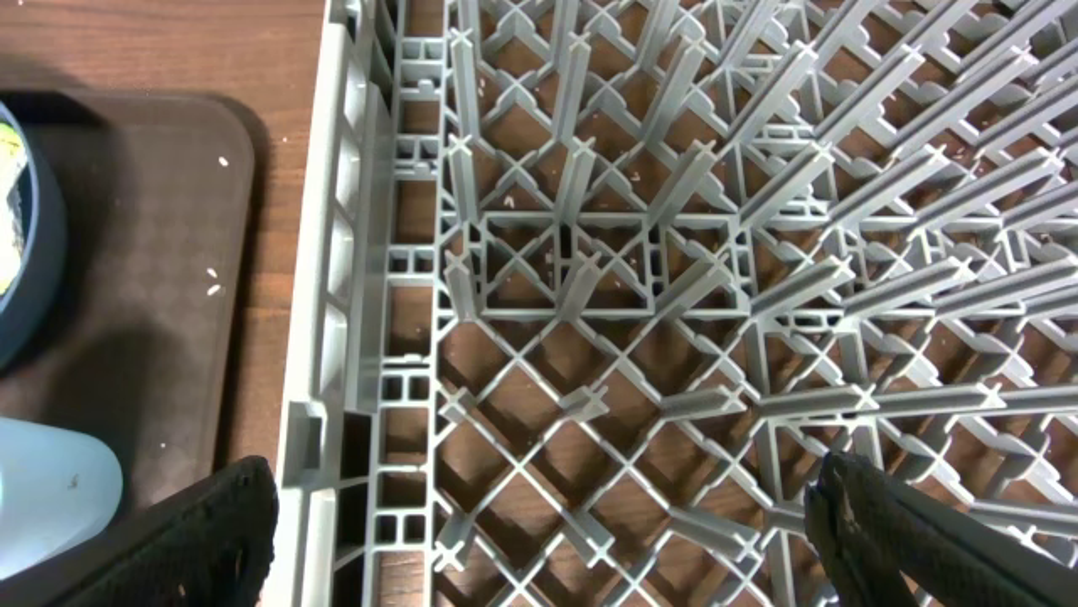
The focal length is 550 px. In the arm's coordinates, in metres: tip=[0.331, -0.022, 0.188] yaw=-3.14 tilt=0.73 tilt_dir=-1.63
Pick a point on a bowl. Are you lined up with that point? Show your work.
Bowl: pixel (27, 295)
Spot straight below the gripper: (513, 481)
Offset right in the picture ~ -0.228 m
Offset up in the picture ~ 0.079 m
Picture right, in the arm's axes = (cos(yaw), sin(yaw)) = (cos(-3.14), sin(-3.14)) = (-1.000, -0.002)
Picture up, in the arm's axes = (-sin(yaw), cos(yaw)) = (0.002, -1.000)
Move = offset right * picture right + offset up * picture up = -0.228 * (-1.000, -0.002) + 0.079 * (0.002, -1.000) = (0.228, -0.079) m
New position = tip + move = (0.331, -0.022) + (0.228, -0.079) = (0.559, -0.101) m
Length of the move = sqrt(0.228**2 + (-0.079)**2) = 0.241 m
Lined up (within 0.02 m)? 0.241 >= 0.02, so no
